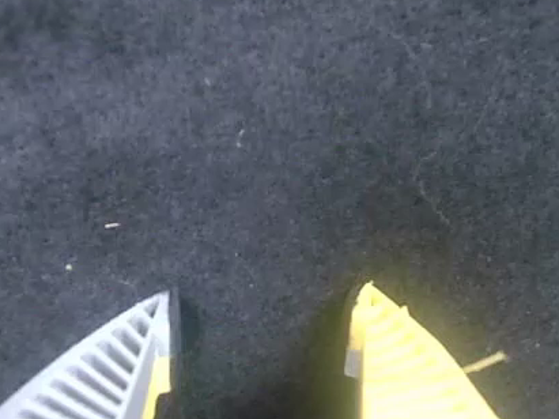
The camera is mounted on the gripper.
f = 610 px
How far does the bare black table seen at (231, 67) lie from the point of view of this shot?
The camera's distance to the bare black table seen at (231, 67) comes out to 15.5 centimeters.

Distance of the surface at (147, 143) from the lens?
The camera's distance to the surface at (147, 143) comes out to 15.3 centimeters.

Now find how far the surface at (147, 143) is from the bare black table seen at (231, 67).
The distance of the bare black table seen at (231, 67) from the surface at (147, 143) is about 2.9 centimeters.

